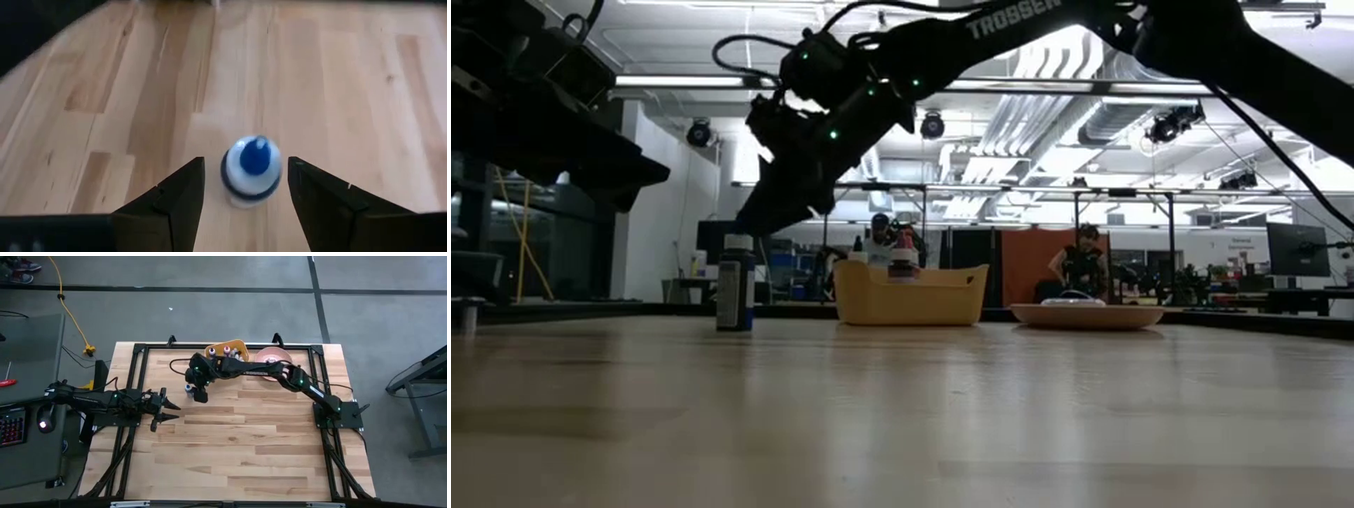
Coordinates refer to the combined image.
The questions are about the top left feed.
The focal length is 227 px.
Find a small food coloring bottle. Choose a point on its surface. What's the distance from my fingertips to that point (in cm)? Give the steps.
Where the fingertips would meet: at (248, 165), depth ≈ 10.9 cm
Small food coloring bottle: at (253, 172), depth ≈ 10.5 cm
Ahead = object depth - fingertip depth = 10.5 - 10.9 = -0.4 cm
Right of the fingertips ≈ 0.2 cm
Down from the fingertips ≈ 0.3 cm
Distance = sqrt(ahead^2 + right^2 + down^2) = sqrt((-0.4)^2 + 0.2^2 + 0.3^2) = 0.5 cm
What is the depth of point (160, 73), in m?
0.247
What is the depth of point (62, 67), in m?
0.252
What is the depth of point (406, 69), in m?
0.244
